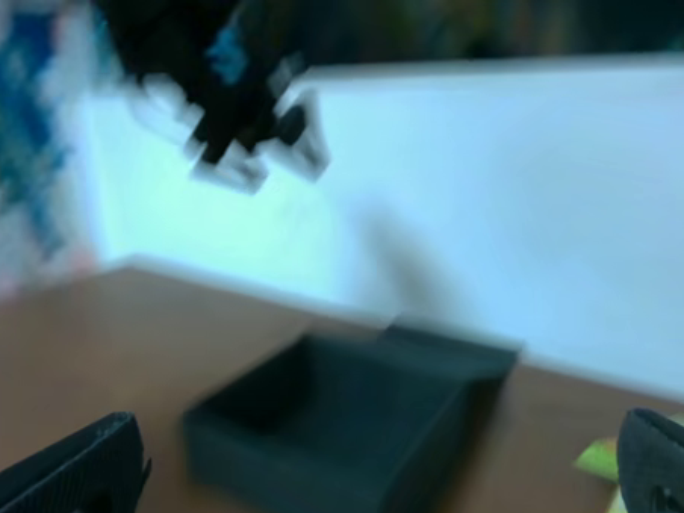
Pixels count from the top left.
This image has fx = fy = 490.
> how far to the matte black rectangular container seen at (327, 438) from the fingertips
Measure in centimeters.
44.1 centimeters
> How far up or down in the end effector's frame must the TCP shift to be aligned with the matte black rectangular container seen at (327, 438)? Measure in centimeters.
30.0 centimeters down
